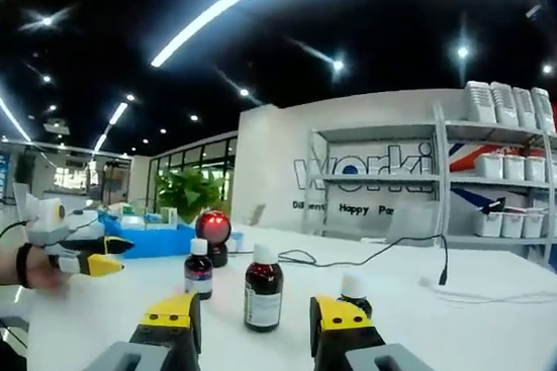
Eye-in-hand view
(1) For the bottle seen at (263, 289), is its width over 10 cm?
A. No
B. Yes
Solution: A
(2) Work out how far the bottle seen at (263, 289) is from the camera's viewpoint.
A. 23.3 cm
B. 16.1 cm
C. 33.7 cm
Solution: A
